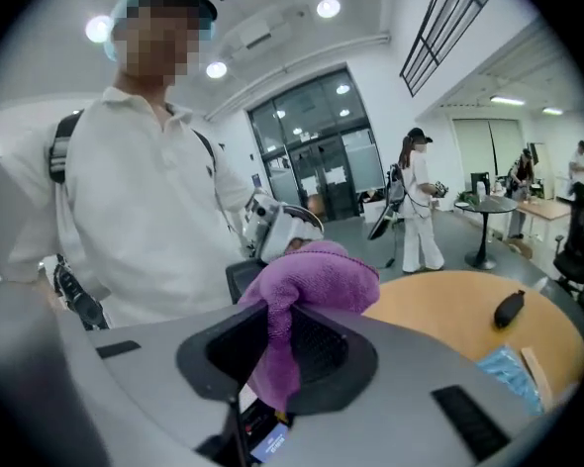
Q1. what's the real distance the point at (230, 119) to the point at (324, 104)
A1. About 3.04 metres.

Q2. what's the real distance the point at (370, 153) to the point at (333, 227)
A2. About 2.29 metres.

Q3. what's the real distance the point at (280, 179) to the point at (303, 156)
A3. About 0.99 metres.

Q4. does the point at (324, 104) sit closer to the lens than the point at (230, 119) does
Write 1 for yes and 0 for no.
A4. 1

Q5. For this image, is the point at (370, 153) less than 2 metres away from the camera? Write 1 for yes and 0 for no.
A5. 0

